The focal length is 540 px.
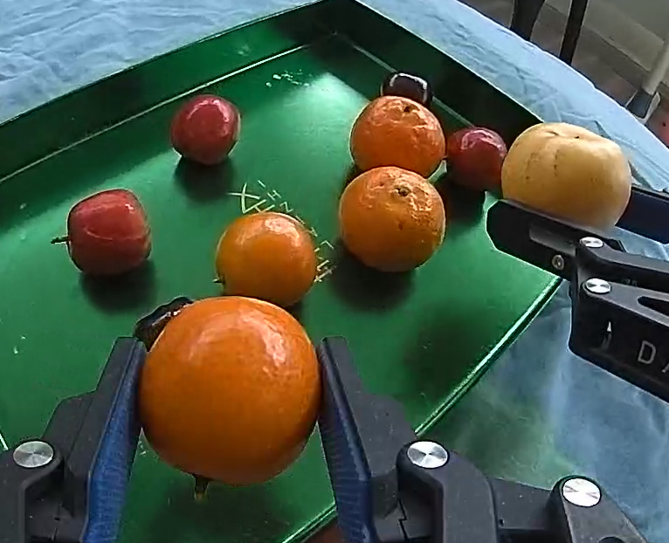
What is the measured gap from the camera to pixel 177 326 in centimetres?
10.4

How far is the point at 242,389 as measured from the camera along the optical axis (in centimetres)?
9.7

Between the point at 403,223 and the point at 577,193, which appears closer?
the point at 577,193

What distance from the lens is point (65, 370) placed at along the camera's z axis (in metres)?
0.183

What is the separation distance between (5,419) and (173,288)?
0.087 metres

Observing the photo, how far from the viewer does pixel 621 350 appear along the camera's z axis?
0.391 ft

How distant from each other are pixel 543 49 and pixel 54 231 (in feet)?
5.211

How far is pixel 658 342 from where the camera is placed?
11.0 centimetres

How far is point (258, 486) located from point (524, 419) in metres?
0.108

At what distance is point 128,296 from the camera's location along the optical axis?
0.206 meters

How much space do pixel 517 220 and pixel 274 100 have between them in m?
0.170

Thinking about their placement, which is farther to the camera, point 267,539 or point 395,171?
point 395,171

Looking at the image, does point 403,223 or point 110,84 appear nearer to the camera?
point 403,223

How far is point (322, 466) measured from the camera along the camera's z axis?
183mm

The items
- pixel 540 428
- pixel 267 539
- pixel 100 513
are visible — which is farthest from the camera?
pixel 540 428

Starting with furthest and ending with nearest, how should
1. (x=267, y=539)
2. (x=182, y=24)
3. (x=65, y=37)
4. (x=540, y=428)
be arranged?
1. (x=182, y=24)
2. (x=65, y=37)
3. (x=540, y=428)
4. (x=267, y=539)

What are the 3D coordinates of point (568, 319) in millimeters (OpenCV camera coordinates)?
(113, 24, 238)

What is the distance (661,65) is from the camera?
117.8cm

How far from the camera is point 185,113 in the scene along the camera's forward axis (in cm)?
23.5

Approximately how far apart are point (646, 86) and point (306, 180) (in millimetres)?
1408

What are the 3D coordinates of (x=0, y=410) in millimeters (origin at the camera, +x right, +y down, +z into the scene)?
(-121, 56, 167)

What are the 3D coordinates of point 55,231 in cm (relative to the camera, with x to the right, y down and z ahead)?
(-12.4, -1.6, 21.6)

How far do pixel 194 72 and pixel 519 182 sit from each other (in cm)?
19.0
